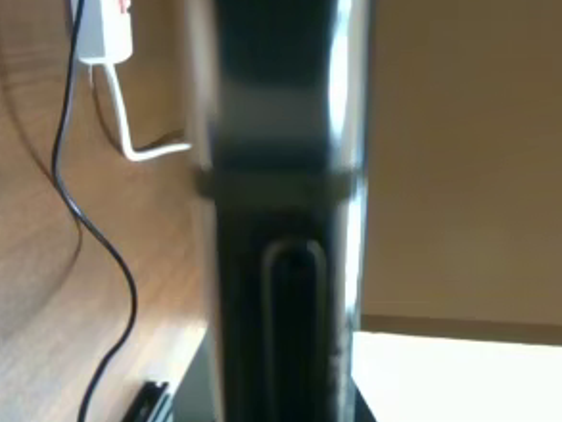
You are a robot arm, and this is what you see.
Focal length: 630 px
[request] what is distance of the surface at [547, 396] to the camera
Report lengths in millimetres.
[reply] 2492mm
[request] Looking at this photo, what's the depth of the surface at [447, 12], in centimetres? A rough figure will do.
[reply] 80cm
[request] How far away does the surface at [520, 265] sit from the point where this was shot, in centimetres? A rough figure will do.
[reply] 87cm
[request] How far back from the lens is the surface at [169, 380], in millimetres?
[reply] 710mm
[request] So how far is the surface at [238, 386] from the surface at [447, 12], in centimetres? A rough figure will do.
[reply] 82cm
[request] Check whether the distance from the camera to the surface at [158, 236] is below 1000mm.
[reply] Yes
